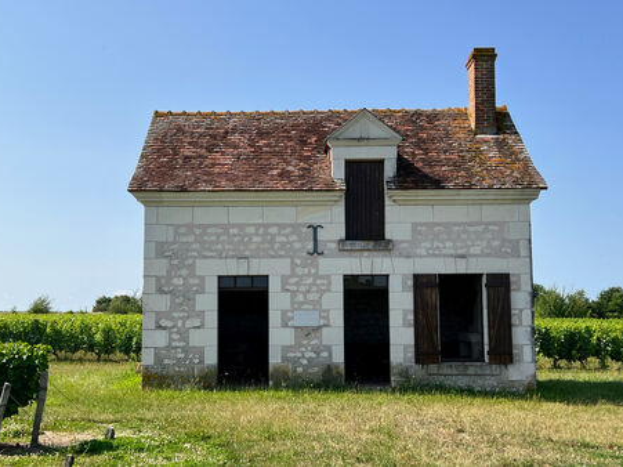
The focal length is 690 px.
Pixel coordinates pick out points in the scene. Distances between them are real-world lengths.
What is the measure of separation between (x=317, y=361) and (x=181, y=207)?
444 centimetres

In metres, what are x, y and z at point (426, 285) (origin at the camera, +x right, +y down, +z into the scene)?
(2.45, 1.11, 14.97)

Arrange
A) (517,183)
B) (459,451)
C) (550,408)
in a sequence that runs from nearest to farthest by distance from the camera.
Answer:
(459,451) → (550,408) → (517,183)

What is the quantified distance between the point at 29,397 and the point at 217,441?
2810 mm

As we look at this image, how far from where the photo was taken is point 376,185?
15.5 meters

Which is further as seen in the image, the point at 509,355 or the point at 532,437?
the point at 509,355

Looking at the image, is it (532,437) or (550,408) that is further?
(550,408)

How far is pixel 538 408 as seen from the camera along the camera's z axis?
12.8 metres

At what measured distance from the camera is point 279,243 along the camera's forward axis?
15078 millimetres

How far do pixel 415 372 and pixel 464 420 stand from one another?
3805 millimetres

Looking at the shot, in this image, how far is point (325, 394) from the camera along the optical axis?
45.2 feet

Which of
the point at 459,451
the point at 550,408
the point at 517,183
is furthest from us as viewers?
the point at 517,183

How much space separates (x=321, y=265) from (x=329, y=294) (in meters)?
0.65

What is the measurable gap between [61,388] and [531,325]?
1035 centimetres

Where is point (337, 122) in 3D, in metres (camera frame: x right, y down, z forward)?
(0.66, -2.83, 17.68)

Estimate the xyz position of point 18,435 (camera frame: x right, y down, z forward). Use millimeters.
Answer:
(-4284, 2961, 9997)

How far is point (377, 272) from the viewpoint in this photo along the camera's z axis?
15055 millimetres

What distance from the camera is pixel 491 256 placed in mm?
15187

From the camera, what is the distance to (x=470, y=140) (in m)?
16.9

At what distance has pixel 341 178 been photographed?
1531 centimetres

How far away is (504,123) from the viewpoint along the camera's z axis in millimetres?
17382

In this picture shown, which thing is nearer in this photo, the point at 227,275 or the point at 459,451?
the point at 459,451

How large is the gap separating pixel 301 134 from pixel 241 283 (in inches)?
170
